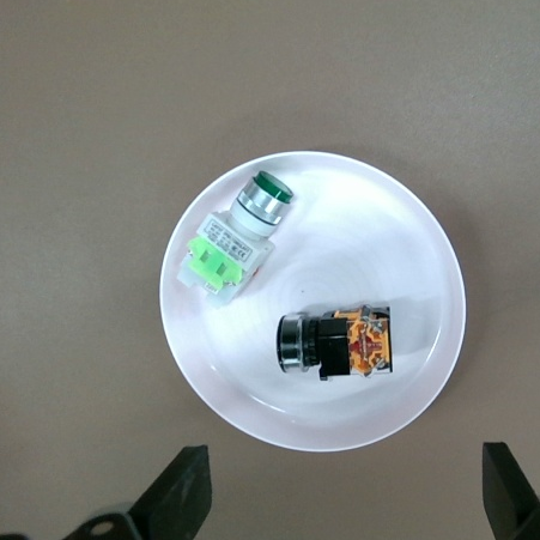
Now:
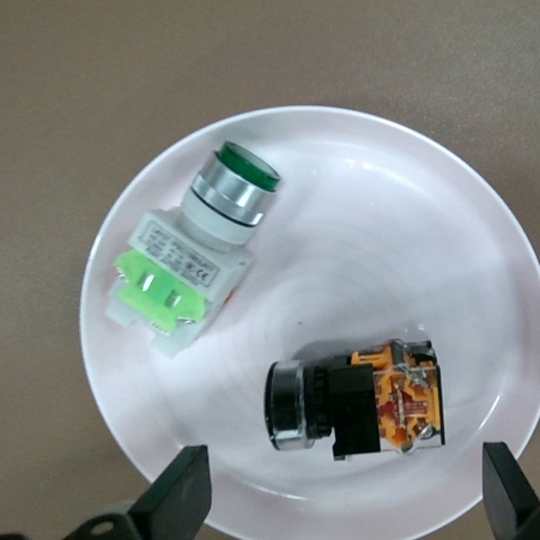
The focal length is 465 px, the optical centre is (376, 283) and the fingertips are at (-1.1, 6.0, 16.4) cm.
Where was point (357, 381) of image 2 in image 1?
[336, 327]
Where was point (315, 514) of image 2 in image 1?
[308, 422]
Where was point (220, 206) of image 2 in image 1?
[255, 211]
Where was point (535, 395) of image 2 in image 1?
[455, 343]
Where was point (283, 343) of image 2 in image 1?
[290, 303]
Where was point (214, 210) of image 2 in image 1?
[251, 213]
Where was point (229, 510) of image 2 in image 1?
[250, 418]
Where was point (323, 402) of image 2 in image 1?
[314, 341]
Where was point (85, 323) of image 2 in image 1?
[163, 284]
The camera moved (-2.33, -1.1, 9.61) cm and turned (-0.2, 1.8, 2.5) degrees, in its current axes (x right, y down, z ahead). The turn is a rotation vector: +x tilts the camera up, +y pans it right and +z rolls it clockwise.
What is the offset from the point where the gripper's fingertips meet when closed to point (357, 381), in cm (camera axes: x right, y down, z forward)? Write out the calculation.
Same point in image 1: (336, 327)
Lens distortion: small
With the camera's turn undone = (336, 327) rotated by (0.2, -1.8, -2.5) degrees = (323, 328)
Shift in y = 328 − 381 = -53 px
Pixels from centre = 328 − 283 = 45 px
Depth = (focal length × move down − pixels from centre × move ahead) / shift = (465 × (-1.1) − 45 × 9.61) / (-53) = (-511.5 − 432.45) / (-53) = -943.95 / (-53) = 17.8 cm
Right of the camera = (x − centre x) × depth / focal length = (357 − 376) × 17.8 / 465 = -0.7 cm
Down from the camera = (y − centre y) × depth / focal length = (381 − 283) × 17.8 / 465 = 3.8 cm
Offset = (right, down, depth) − fingertips = (-0.7, 3.8, 17.8) − (-1.1, 6.0, 16.4) = (0.4, -2.2, 1.4) cm
Between the fingers? no
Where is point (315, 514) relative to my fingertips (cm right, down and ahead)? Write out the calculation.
Same point in image 1: (308, 422)
Lens distortion: small
With the camera's turn undone = (308, 422) rotated by (0.2, -1.8, -2.5) degrees = (299, 424)
Shift in y = 424 − 514 = -90 px
Pixels from centre = 424 − 283 = 141 px
Depth = (focal length × move down − pixels from centre × move ahead) / shift = (465 × (-1.1) − 141 × 9.61) / (-90) = (-511.5 − 1355.01) / (-90) = -1866.51 / (-90) = 20.7 cm
Right of the camera = (x − centre x) × depth / focal length = (315 − 376) × 20.7 / 465 = -2.7 cm
Down from the camera = (y − centre y) × depth / focal length = (514 − 283) × 20.7 / 465 = 10.3 cm
Offset = (right, down, depth) − fingertips = (-2.7, 10.3, 20.7) − (-1.1, 6.0, 16.4) = (-1.6, 4.3, 4.3) cm
Between the fingers? no
